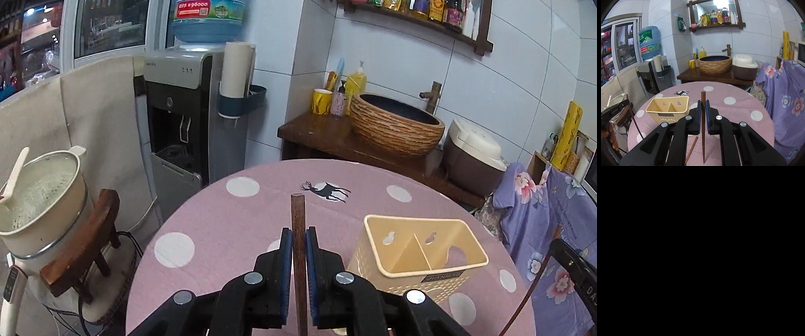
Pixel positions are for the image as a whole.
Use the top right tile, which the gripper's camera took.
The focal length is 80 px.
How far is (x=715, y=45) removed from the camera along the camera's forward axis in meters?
0.99

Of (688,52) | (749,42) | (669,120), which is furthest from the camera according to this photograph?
(688,52)

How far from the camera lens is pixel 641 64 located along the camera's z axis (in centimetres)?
69.2

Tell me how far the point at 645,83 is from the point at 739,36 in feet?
4.56

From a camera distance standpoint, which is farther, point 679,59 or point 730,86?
point 679,59

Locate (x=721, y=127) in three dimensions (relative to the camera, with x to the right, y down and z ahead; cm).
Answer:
(1.7, 4.1, 6.2)

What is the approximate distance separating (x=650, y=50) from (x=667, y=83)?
47.2cm

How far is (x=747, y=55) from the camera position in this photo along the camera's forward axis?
64.4 cm

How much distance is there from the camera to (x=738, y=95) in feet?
1.48

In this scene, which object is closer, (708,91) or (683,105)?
(683,105)

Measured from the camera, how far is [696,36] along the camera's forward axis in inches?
39.62

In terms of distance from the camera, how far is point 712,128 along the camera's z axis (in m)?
0.07

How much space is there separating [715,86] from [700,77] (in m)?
0.23

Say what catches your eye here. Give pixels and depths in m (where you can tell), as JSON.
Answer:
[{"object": "purple floral cover", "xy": [785, 95]}, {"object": "holder", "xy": [668, 109], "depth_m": 0.226}, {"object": "basin counter", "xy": [714, 66], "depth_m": 0.689}]

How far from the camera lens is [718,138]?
23.9 cm

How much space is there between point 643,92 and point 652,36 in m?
0.76

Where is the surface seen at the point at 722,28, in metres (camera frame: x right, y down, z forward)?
(0.260, -0.715, 0.832)

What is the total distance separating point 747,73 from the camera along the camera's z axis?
0.55m
